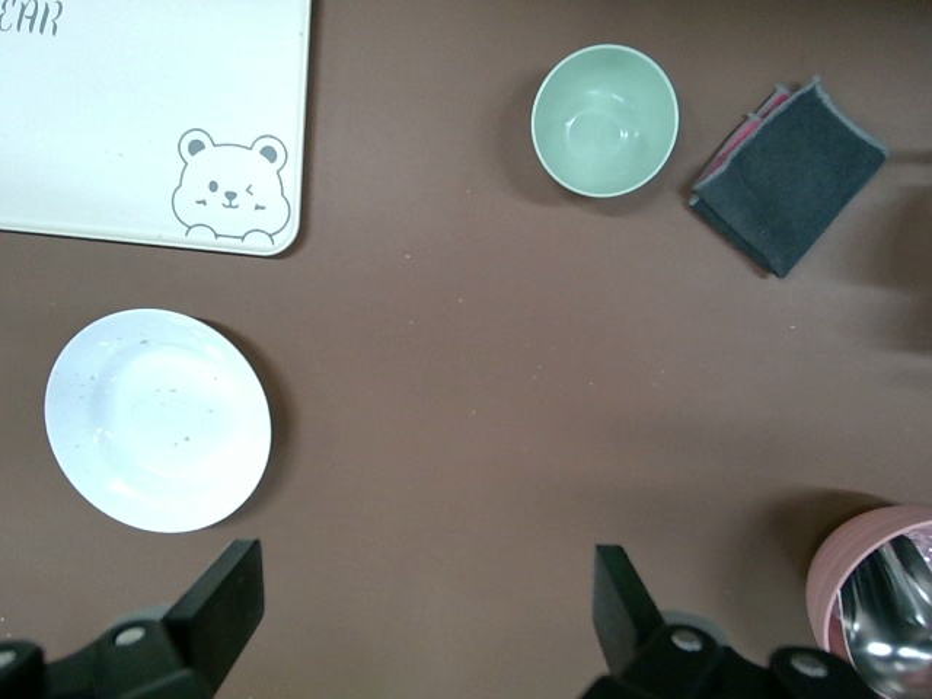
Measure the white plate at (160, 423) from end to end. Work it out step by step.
True size: about 22.6 cm
Edge pixels: (74, 337), (241, 504)
Size in pixels = sqrt((241 - 74)^2 + (504 - 337)^2) = 236 px
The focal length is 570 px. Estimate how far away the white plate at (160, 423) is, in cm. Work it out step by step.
Depth = focal length * true size / size in pixels = 570 * 22.6 / 236 = 54.6 cm
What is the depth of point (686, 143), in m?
0.511
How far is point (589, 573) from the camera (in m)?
0.582
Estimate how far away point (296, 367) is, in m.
0.564
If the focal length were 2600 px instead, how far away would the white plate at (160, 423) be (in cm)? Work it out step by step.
Depth = focal length * true size / size in pixels = 2600 * 22.6 / 236 = 249.0 cm
